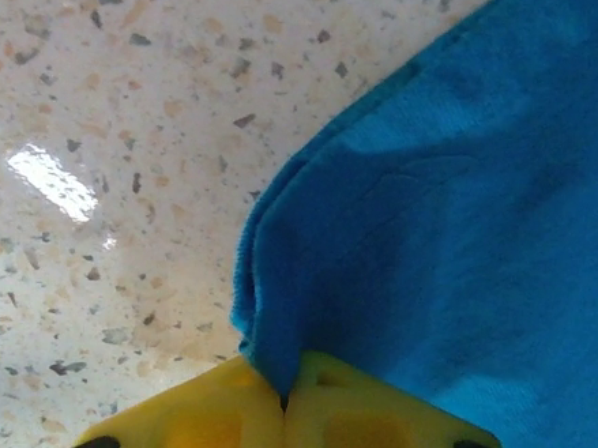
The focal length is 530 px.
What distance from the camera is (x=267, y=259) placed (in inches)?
3.41

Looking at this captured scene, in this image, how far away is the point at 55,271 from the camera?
9.0 cm

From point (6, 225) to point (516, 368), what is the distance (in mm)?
95

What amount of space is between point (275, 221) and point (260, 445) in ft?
0.114

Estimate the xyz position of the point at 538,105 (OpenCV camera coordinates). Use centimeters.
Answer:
(3.7, -1.8, 8.2)

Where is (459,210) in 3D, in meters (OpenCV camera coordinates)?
(0.026, -0.002, 0.089)

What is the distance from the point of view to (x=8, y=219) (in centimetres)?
8.5

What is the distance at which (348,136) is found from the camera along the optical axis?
0.082m

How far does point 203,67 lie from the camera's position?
3.07 inches

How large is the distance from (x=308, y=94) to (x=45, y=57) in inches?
1.57

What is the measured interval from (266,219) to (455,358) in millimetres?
45

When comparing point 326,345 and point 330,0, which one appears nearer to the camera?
point 330,0

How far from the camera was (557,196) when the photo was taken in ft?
0.297

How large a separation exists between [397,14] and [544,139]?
31mm

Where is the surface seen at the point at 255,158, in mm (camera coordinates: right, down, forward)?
(-7, -10, 84)

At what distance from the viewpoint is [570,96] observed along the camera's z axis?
0.271 ft

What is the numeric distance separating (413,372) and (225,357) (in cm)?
3.5

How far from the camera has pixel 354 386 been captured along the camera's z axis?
3.11 inches

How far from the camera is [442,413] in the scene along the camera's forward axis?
0.072 m
